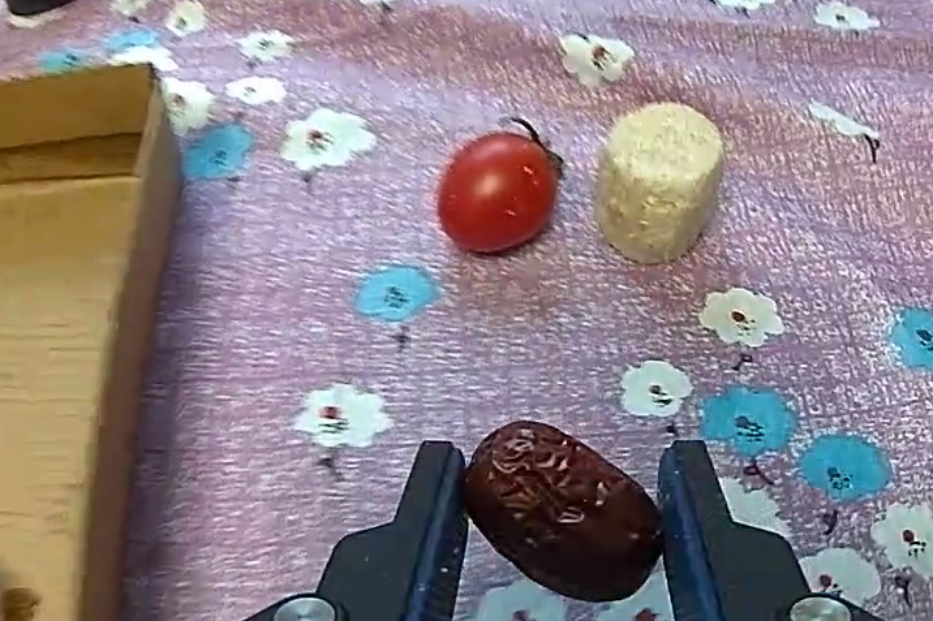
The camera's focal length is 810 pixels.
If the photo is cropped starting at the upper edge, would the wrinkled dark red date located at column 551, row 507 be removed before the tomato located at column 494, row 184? no
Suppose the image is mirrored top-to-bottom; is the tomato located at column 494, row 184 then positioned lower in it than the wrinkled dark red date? yes
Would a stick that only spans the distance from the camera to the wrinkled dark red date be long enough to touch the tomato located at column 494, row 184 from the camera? no
